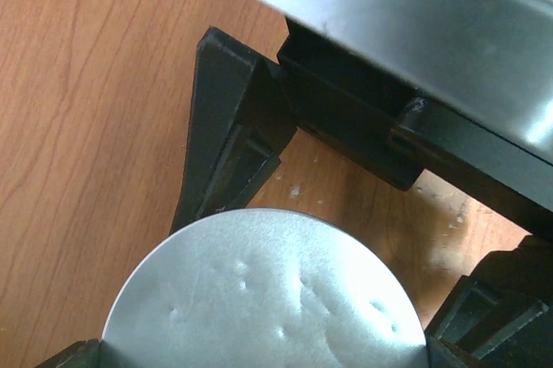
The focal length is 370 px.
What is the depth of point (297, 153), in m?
0.170
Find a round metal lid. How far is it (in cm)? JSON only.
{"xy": [263, 337], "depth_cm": 9.2}
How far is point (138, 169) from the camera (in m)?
0.171
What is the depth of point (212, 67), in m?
0.098
